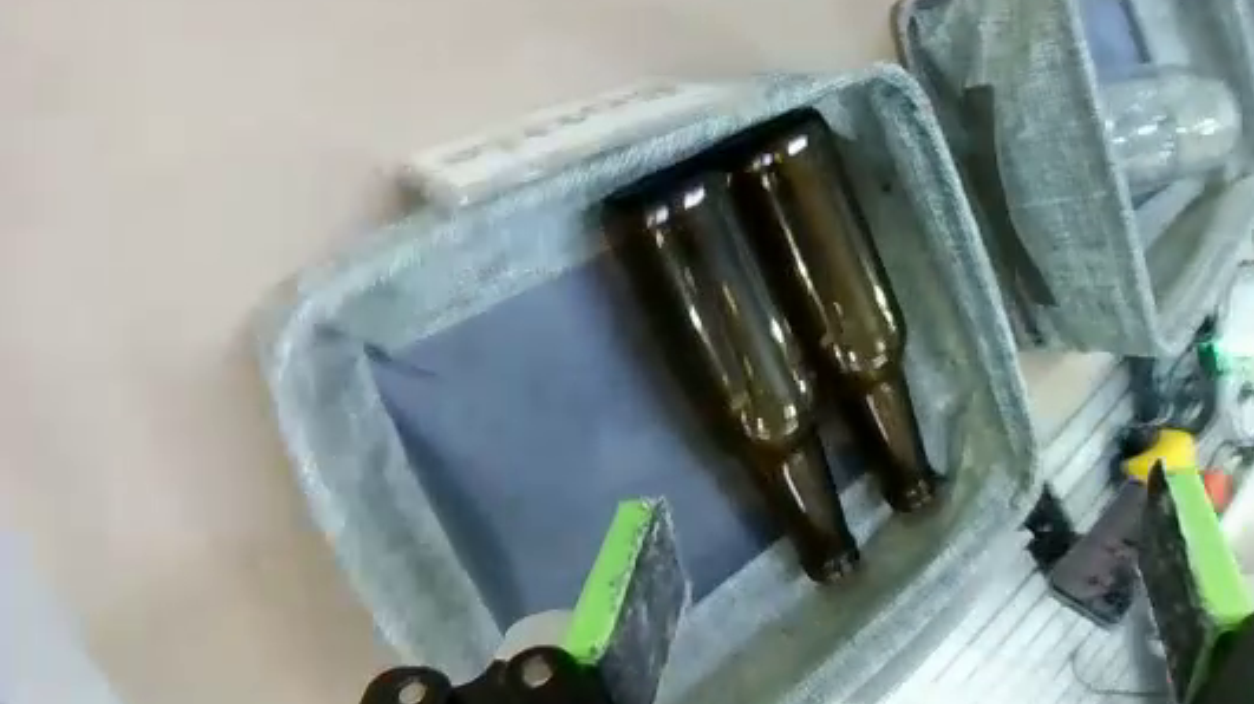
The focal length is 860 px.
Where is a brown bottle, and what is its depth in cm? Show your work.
Location: (674, 225)
Edges: (696, 400), (802, 353)
Apparent size = sqrt((802 - 696)**2 + (400 - 353)**2) = 116 px
Physical size ~ 4.7 cm
Depth = focal length * physical size / apparent size = 860 * 4.7 / 116 = 34.8 cm
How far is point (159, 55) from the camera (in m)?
0.257
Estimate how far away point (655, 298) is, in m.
0.335
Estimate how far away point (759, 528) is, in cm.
38.5
